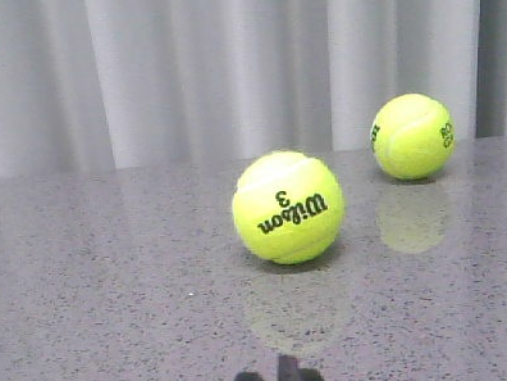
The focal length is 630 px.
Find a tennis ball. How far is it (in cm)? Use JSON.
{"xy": [288, 200], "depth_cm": 35.9}
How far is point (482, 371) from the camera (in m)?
0.268
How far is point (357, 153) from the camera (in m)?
0.640
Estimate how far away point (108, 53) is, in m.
0.624
